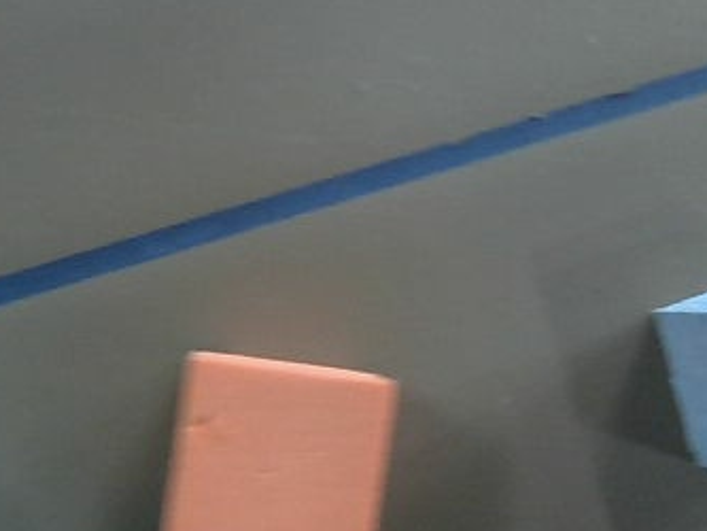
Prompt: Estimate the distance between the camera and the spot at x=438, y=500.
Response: Looks like 14.3 inches.

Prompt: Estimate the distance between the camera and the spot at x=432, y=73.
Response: Looks like 14.5 inches.

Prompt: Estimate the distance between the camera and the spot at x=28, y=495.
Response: Looks like 13.4 inches.

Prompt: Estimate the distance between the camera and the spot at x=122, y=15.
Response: Looks like 13.8 inches.

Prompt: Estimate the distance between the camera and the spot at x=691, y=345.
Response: Looks like 14.1 inches.

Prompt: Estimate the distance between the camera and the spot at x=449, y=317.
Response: Looks like 14.4 inches.

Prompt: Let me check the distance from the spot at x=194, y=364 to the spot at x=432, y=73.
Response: I'd say 5.7 inches.

